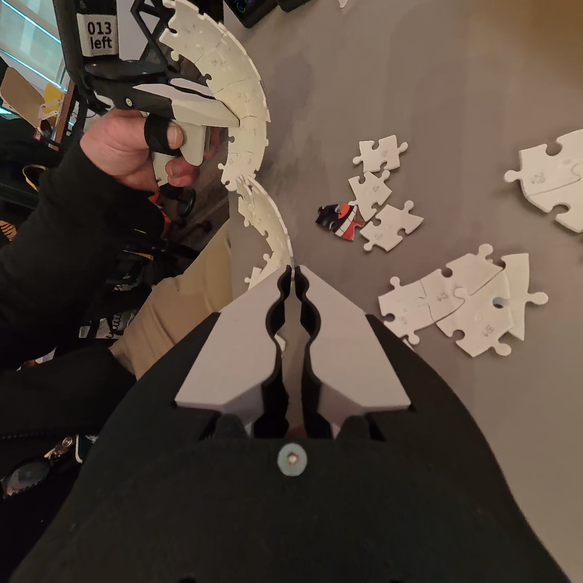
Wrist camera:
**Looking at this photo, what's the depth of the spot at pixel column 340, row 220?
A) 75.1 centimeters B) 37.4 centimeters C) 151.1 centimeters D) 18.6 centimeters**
D

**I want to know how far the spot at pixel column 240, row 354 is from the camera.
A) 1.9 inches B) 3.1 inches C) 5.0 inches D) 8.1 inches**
B

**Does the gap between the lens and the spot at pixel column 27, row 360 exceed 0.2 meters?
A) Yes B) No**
A

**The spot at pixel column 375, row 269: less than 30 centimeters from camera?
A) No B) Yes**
B

